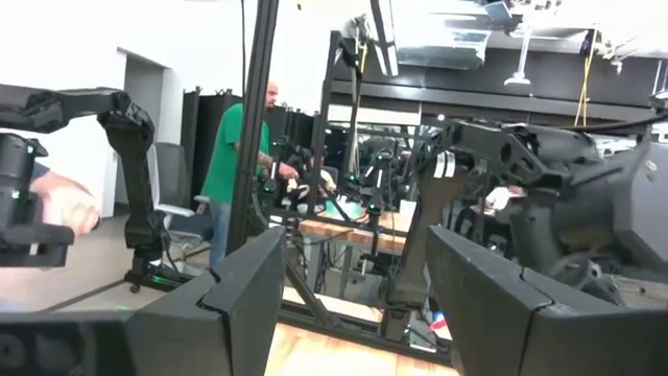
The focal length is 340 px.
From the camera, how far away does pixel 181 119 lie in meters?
4.57

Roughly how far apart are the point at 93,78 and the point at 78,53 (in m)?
0.28

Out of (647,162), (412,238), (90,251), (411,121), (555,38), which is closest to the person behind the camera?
(647,162)

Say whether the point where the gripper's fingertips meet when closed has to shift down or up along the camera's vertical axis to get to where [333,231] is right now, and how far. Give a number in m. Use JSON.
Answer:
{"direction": "down", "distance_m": 0.230}

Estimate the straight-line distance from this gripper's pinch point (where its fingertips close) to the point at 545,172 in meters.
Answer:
0.22

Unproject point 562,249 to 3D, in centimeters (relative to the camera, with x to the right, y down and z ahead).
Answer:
(17.6, 4.9, 25.7)

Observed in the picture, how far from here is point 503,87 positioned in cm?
471.4

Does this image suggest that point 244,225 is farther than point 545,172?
Yes

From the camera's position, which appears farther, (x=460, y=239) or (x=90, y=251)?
(x=90, y=251)

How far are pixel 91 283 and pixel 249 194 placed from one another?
264.3cm

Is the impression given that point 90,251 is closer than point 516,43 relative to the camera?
Yes

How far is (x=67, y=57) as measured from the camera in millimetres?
3314

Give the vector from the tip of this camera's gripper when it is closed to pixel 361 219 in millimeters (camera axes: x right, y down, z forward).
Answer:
(159, 182, 1884)

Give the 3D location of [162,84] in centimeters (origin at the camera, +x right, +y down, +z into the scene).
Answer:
(-235.2, -140.0, 464.6)

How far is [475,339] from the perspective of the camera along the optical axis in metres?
0.08

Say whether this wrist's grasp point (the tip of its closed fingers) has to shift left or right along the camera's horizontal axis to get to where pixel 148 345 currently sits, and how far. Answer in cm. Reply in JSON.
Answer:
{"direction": "left", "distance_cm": 3.2}

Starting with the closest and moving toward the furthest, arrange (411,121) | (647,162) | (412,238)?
(647,162), (412,238), (411,121)

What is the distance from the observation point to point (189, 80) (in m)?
4.60

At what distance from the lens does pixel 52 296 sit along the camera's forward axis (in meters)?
2.35

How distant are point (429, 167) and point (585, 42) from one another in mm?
4812

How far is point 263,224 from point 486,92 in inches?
192.17

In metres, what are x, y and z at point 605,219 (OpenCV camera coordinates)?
(0.177, 0.022, 0.216)

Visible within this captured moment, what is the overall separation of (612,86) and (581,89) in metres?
0.34

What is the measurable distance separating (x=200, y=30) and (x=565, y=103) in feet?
16.52

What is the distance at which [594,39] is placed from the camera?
3.90 metres

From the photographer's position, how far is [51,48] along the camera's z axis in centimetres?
316.2

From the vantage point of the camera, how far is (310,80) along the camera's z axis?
4348 millimetres
